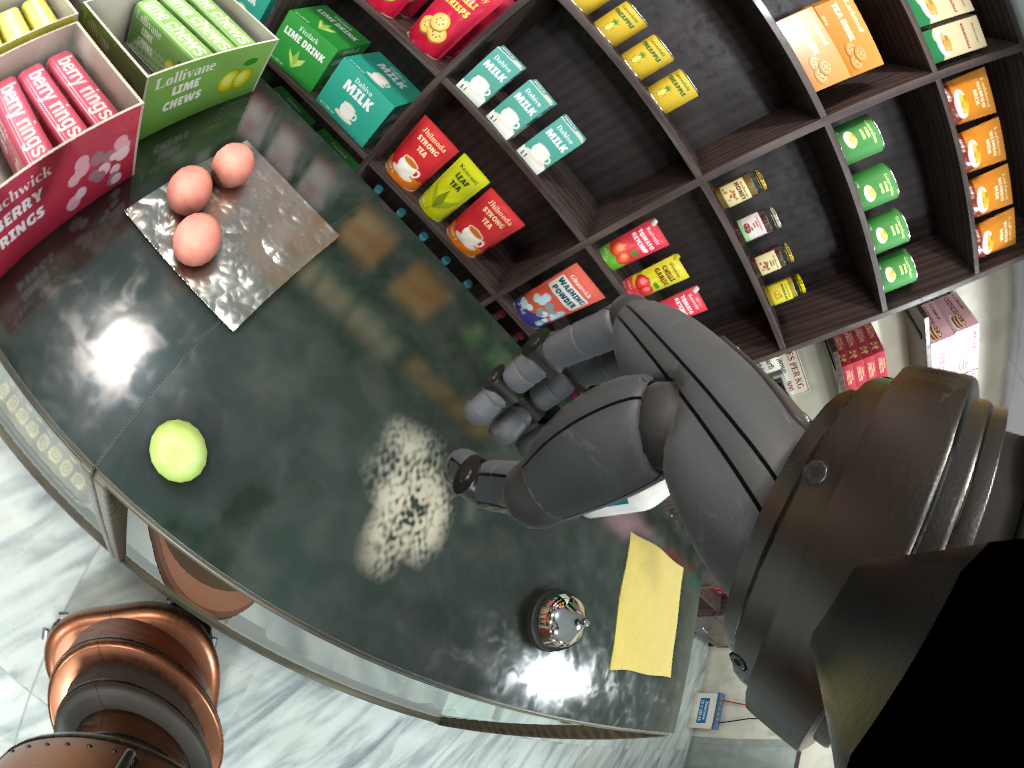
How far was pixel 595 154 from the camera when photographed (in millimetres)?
1248

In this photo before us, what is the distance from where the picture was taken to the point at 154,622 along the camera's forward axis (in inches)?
24.00

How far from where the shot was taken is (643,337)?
9.5cm

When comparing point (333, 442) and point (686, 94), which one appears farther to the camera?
point (686, 94)

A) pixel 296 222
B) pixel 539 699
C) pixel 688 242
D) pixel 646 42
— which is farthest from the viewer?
pixel 688 242

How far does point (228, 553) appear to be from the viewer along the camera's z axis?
9.97 inches

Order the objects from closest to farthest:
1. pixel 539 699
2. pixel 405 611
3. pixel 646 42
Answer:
1. pixel 405 611
2. pixel 539 699
3. pixel 646 42

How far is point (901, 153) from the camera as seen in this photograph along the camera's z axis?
789 mm

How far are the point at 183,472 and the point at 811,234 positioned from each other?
66.82 inches

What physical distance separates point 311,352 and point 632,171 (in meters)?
1.276

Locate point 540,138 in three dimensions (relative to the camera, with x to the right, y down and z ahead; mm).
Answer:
(79, -678, 1012)

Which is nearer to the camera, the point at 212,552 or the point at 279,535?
the point at 212,552

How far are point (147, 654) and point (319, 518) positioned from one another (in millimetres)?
668

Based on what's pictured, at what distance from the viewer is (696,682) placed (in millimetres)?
2795

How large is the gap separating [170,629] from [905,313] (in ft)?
8.616

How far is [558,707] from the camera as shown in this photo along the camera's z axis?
1.408 ft

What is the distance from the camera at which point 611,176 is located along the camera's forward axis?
128.8cm

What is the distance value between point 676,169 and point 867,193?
1.954 feet

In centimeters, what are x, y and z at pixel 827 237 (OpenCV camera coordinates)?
(112.9, -52.4, 112.5)

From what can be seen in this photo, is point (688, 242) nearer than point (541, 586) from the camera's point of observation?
No

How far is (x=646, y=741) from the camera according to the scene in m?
2.094

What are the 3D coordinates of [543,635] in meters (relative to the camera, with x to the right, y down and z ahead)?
(0.037, 0.293, 0.424)

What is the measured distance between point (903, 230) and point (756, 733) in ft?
12.392
